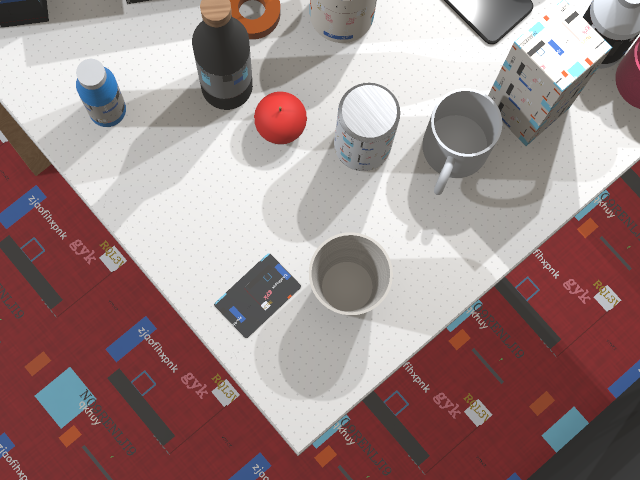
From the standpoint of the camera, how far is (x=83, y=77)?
4.263ft

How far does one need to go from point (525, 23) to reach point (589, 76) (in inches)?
6.83

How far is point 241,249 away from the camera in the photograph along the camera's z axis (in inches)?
54.78

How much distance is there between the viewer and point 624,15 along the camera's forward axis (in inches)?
52.25

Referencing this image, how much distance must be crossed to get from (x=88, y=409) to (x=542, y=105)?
4.052ft

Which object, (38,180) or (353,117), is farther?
(38,180)

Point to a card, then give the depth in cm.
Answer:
(257,295), 138.0 cm

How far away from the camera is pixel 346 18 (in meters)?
1.37

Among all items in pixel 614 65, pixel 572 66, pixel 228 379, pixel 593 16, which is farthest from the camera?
pixel 228 379

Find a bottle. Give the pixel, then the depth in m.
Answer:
(222, 56), 1.275 m

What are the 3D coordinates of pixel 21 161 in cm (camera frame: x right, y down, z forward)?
(-56.5, -14.9, 234.1)

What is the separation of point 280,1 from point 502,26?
0.860ft

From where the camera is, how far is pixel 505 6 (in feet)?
4.76

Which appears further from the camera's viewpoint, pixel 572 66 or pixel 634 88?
pixel 634 88

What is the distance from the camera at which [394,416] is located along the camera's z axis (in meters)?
2.26

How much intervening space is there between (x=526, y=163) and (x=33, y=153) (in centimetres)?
111.2

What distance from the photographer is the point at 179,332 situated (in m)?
2.28

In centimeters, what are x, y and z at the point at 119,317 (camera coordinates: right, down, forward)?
(-37.0, 14.3, 228.4)

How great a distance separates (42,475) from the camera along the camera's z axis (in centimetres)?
222.0
